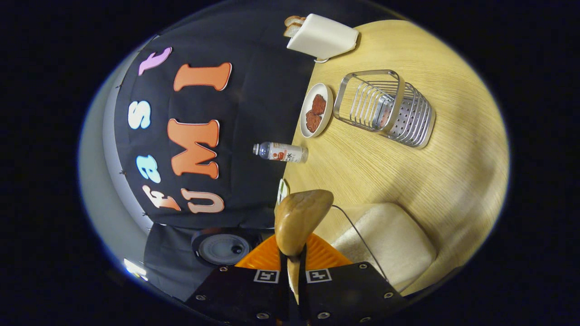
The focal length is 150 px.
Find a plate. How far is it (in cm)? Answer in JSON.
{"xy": [321, 89], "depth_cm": 39.4}
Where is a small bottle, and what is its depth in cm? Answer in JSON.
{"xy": [270, 151], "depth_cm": 45.3}
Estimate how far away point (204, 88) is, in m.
0.479
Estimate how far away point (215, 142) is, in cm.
64.0
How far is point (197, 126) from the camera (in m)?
0.569
